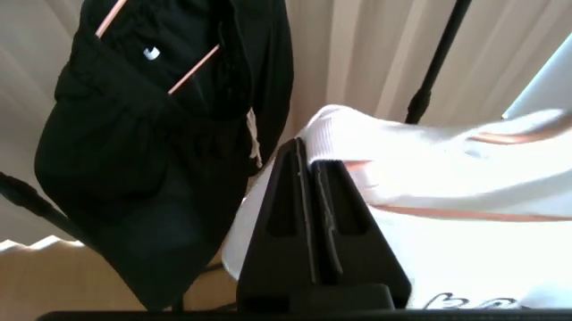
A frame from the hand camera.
What is the depth value of point (x=504, y=19)?
91.3cm
What's the distance to point (x=192, y=42) from the camera position?
37.7cm
Point (x=216, y=124) — depth?
36.9cm
